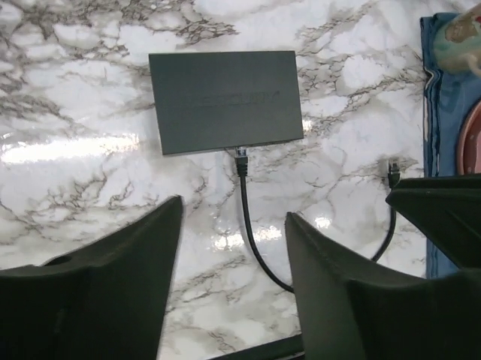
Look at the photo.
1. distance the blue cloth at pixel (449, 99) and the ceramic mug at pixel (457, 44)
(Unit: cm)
roughly 7.2 cm
